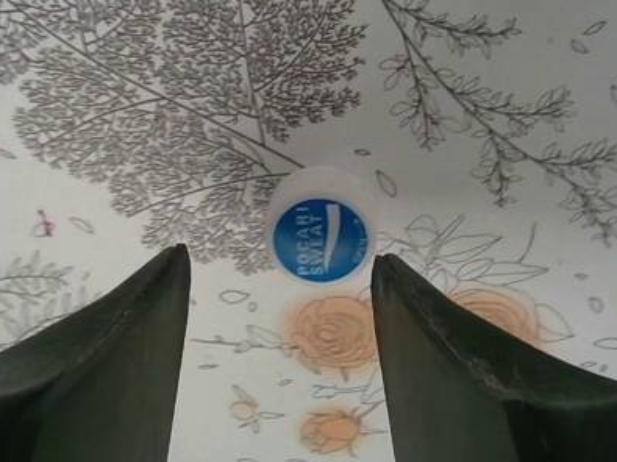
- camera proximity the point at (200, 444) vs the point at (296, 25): The point at (296, 25)
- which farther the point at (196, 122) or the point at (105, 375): The point at (196, 122)
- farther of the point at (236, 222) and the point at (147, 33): The point at (236, 222)
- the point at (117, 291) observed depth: 113mm
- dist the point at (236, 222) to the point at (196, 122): 31mm
